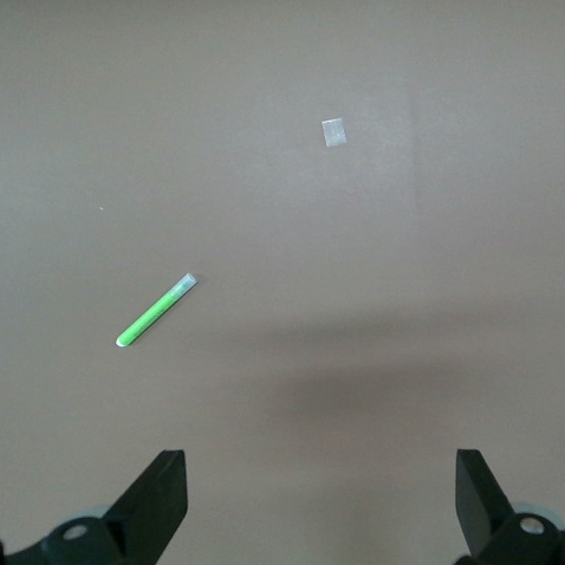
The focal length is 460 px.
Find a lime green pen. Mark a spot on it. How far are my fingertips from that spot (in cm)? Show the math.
Where the fingertips would meet: at (322, 459), depth ≈ 16.4 cm
Lime green pen: at (173, 296), depth ≈ 57.7 cm
Forward = object depth - fingertip depth = 57.7 - 16.4 = 41.3 cm
Right of the fingertips ≈ -21.4 cm
Down from the fingertips ≈ -5.0 cm
Distance = √(forward² + right² + down²) = √(41.3² + (-21.4)² + (-5.0)²) = 46.8 cm
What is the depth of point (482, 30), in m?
0.522
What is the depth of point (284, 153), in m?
0.550
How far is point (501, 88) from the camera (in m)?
0.531
